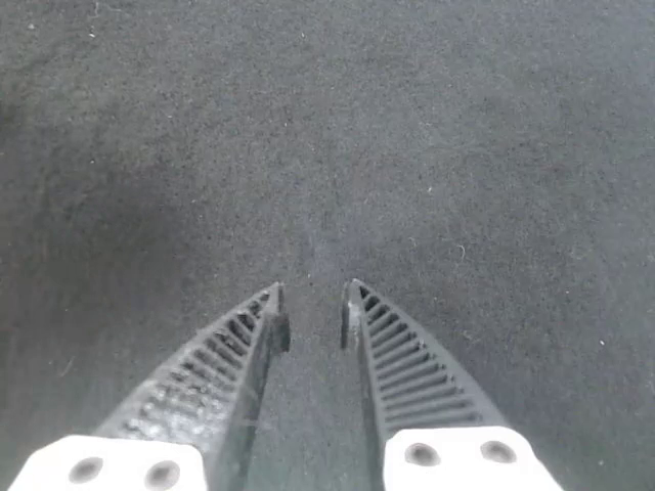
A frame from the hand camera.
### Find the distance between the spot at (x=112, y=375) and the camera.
6.3 in

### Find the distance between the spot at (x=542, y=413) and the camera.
6.1 in

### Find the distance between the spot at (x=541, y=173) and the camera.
7.1 in

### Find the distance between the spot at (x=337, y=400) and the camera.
6.2 in

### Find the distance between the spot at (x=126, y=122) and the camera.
7.5 in

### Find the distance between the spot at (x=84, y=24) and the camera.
8.1 in

